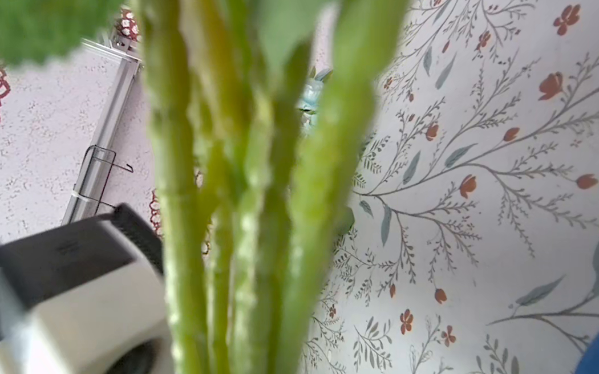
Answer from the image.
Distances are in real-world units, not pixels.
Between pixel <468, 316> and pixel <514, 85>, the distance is 14.6 centimetres.
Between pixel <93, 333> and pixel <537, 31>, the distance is 30.8 centimetres.
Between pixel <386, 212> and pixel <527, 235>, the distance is 15.3 centimetres.
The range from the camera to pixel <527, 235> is 24.0 centimetres.
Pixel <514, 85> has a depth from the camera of 28.2 centimetres.
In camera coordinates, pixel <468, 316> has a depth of 26.2 centimetres.
